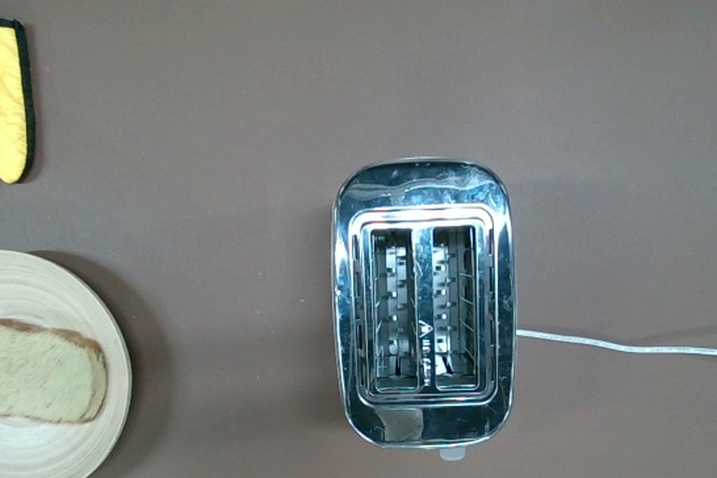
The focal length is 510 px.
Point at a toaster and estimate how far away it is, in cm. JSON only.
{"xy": [422, 317], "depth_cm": 43.5}
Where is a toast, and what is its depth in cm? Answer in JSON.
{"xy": [46, 372], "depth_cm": 62.0}
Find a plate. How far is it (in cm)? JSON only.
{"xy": [16, 461], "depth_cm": 62.6}
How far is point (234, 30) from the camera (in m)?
0.588
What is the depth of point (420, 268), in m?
0.431
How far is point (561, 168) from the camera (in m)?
0.593
